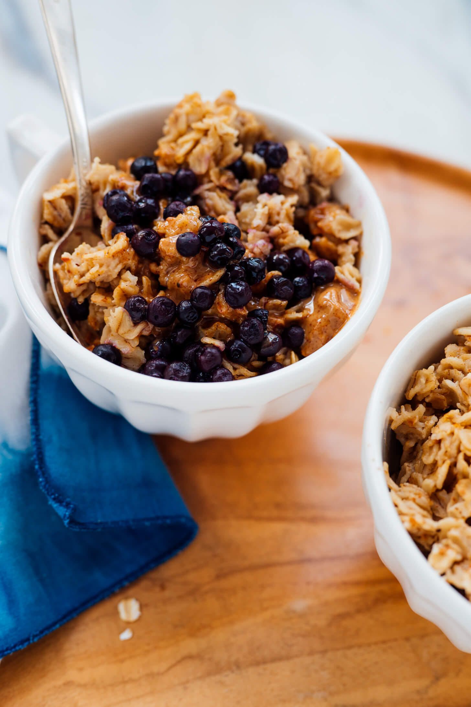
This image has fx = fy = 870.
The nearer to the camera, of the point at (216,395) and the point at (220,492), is the point at (216,395).
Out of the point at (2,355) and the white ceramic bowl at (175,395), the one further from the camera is the point at (2,355).
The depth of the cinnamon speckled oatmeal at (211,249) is 26.4 centimeters.
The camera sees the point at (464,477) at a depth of 23.9 centimeters.
